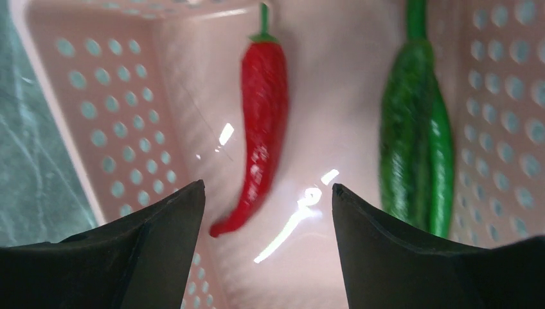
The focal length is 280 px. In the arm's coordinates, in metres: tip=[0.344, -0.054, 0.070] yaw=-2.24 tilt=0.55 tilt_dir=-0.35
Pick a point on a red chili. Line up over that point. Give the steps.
Red chili: pixel (265, 101)
Spot straight below the gripper: (281, 159)
Offset right in the image ≈ -0.008 m
Offset up in the image ≈ 0.041 m
Image right, in the arm's axes = (cos(yaw), sin(yaw)) = (cos(-2.24), sin(-2.24)) = (-0.620, -0.784)
Image up, in the arm's axes = (-sin(yaw), cos(yaw)) = (0.784, -0.620)
Move = offset right * image right + offset up * image up = -0.008 * (-0.620, -0.784) + 0.041 * (0.784, -0.620) = (0.037, -0.019) m
Goal = tip + move = (0.344, -0.054) + (0.037, -0.019) = (0.381, -0.073) m
Length of the move = sqrt(0.037^2 + (-0.019)^2) = 0.042 m
Lined up before moving (within 0.02 m)? 0.042 >= 0.02, so no
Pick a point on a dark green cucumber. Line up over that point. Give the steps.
Dark green cucumber: pixel (407, 98)
Spot straight below the gripper: (281, 159)
Offset right in the image ≈ 0.069 m
Offset up in the image ≈ 0.047 m
Image right, in the arm's axes = (cos(yaw), sin(yaw)) = (cos(-2.24), sin(-2.24)) = (-0.620, -0.784)
Image up, in the arm's axes = (-sin(yaw), cos(yaw)) = (0.784, -0.620)
Move = offset right * image right + offset up * image up = 0.069 * (-0.620, -0.784) + 0.047 * (0.784, -0.620) = (-0.006, -0.083) m
Goal = tip + move = (0.344, -0.054) + (-0.006, -0.083) = (0.338, -0.137) m
Length of the move = sqrt((-0.006)^2 + (-0.083)^2) = 0.083 m
Lined up before moving (within 0.02 m)? 0.083 >= 0.02, so no
